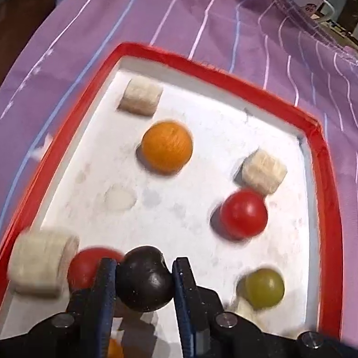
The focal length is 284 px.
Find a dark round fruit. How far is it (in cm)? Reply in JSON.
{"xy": [147, 283], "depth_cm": 10.6}
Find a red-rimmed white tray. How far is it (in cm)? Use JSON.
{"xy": [327, 205], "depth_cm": 19.4}
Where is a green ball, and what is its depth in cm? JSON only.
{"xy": [262, 287], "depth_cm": 15.0}
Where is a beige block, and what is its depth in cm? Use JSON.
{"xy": [264, 172], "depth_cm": 18.8}
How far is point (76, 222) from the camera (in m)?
0.168
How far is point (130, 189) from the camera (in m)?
0.186
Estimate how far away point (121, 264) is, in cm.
11.6
